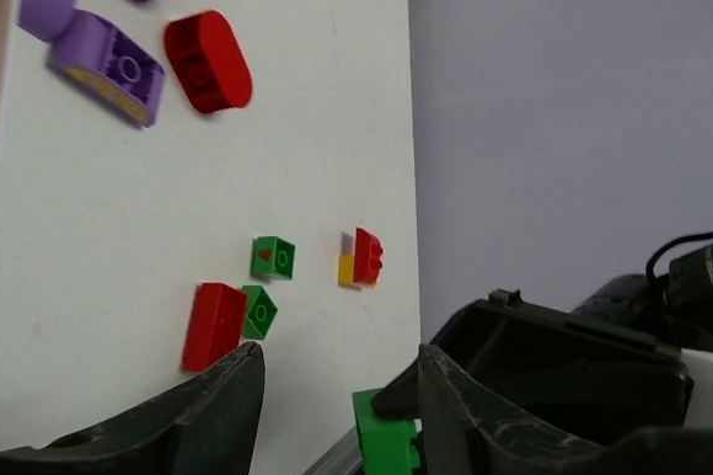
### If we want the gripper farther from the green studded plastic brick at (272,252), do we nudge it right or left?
Right

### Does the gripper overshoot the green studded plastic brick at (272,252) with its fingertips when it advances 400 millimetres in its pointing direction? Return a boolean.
True

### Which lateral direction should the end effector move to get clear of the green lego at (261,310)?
Right

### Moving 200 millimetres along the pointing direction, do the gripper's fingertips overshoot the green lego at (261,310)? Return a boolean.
True

